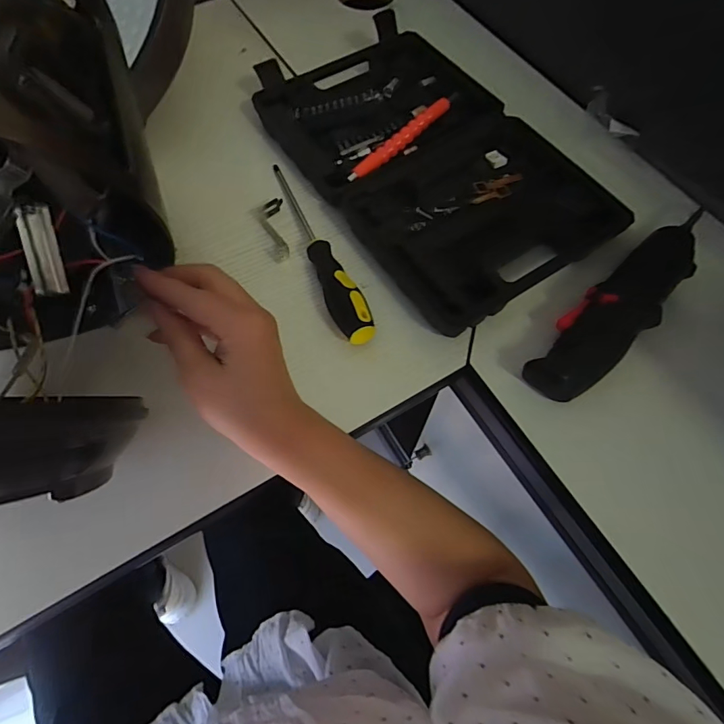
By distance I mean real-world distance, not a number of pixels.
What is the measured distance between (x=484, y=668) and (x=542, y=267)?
291 mm

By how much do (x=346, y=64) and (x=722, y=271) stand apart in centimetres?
43.9

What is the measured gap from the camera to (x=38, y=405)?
8.87 inches

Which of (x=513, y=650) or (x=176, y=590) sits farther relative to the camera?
(x=176, y=590)

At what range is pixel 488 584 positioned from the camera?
1.019ft

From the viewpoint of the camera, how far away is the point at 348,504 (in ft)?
0.945

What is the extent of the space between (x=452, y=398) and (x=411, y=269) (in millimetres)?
188

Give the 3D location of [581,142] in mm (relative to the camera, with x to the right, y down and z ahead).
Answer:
(245, -245, 492)

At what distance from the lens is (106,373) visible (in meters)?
0.370

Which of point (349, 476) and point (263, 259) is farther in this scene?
point (263, 259)

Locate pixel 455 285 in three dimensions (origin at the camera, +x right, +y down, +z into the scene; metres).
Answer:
(0.077, -0.063, 0.364)

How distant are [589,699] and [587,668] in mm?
17

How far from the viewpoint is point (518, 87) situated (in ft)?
1.780

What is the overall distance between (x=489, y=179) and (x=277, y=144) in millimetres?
220

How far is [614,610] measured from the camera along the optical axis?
41.2 centimetres

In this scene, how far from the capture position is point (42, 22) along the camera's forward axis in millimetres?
210

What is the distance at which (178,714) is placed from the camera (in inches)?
17.56

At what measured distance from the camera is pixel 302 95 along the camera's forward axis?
1.527 ft

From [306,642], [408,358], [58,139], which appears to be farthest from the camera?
[306,642]

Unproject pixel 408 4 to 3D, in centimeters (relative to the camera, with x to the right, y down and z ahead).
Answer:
(6.3, -48.4, 59.6)

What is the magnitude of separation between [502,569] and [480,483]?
0.258 m

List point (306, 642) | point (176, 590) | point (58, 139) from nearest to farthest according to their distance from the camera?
1. point (58, 139)
2. point (306, 642)
3. point (176, 590)

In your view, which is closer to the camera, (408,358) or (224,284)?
(224,284)
